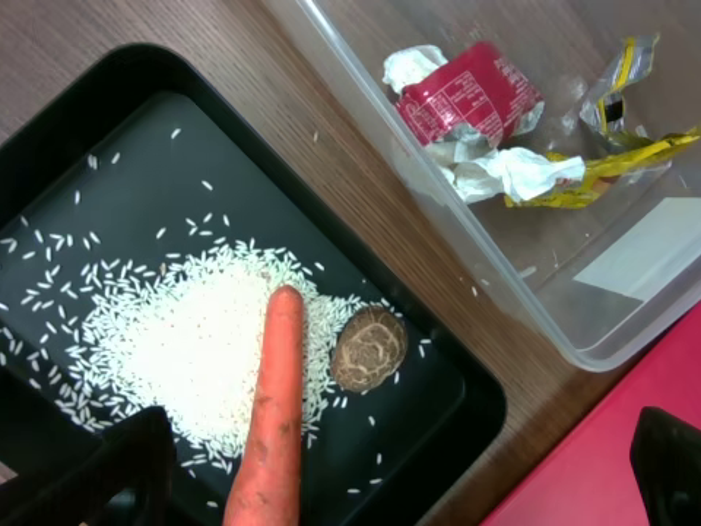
Question: As seen by the hand camera, should the hand move up or down to line up on the orange carrot?
Answer: Down

Question: How far ahead of your fingertips is the orange carrot, counting only the way the gripper faces? Write numbers in words.
Answer: Nine centimetres

Question: How much left-right adjustment before the fingers are lined up with the orange carrot? Write numbers in words.
Answer: Left seven centimetres

